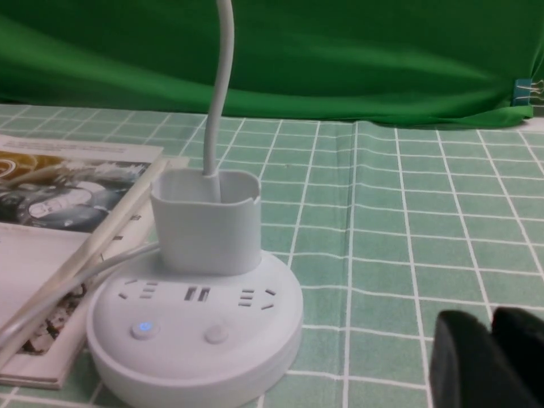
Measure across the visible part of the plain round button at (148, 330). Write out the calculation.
Actual size: about 1.6 cm
Edges: (131, 330), (158, 330)
Size in the image = 158 - 131 = 27 px
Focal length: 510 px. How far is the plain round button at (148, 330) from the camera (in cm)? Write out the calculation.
Distance from the camera = focal length * actual size / size in the image = 510 * 1.6 / 27 = 30.2 cm
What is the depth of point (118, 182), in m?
0.439
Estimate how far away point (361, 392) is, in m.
0.307
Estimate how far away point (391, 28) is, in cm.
62.8
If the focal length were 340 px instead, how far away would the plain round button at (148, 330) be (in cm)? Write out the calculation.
Distance from the camera = focal length * actual size / size in the image = 340 * 1.6 / 27 = 20.1 cm
